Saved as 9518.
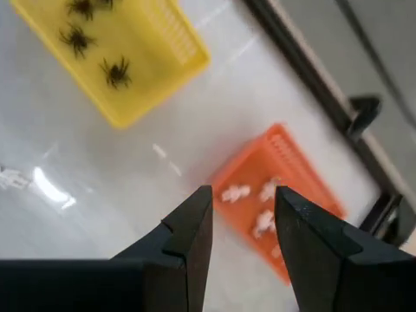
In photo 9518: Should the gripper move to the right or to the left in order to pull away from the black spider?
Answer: right
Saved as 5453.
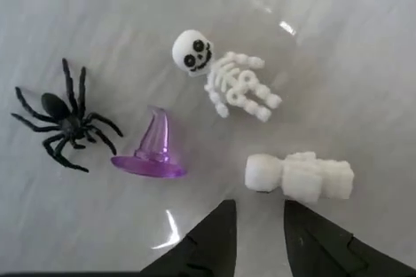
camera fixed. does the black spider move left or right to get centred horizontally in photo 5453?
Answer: right
